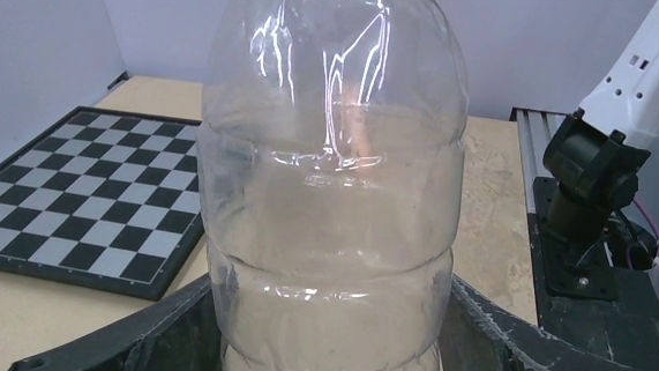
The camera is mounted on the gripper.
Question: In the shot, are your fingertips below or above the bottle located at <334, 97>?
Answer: Below

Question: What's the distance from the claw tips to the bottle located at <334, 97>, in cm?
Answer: Around 8.0 centimetres

